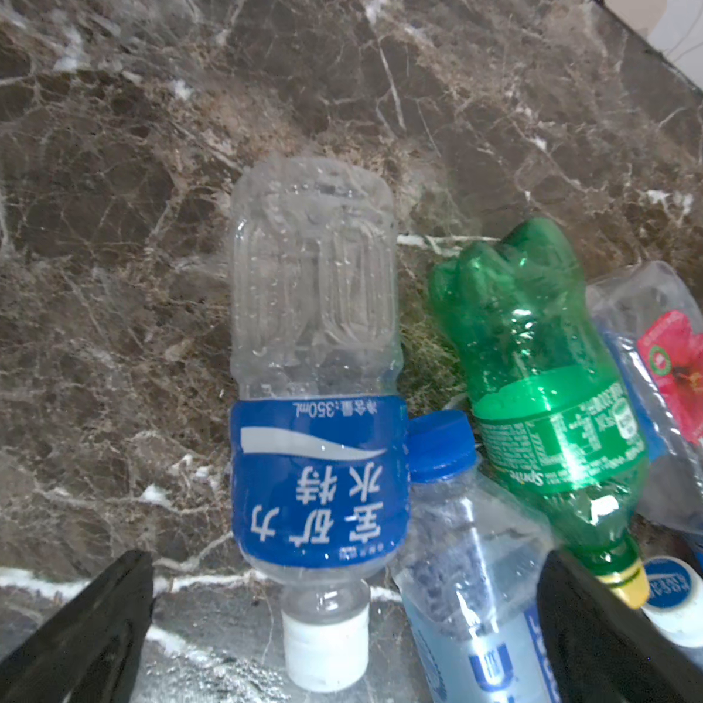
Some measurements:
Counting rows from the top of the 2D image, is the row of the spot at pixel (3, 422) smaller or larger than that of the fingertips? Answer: The row number is smaller for the spot at pixel (3, 422).
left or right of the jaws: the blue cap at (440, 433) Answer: Right, as far as I can tell.
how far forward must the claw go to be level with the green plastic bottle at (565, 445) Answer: Roughly 2.3 in.
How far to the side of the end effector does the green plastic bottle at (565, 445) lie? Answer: Maybe 3.4 in right.
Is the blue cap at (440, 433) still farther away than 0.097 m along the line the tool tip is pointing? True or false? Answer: False.
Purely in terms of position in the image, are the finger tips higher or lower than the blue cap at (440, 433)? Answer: The finger tips are lower in the image.
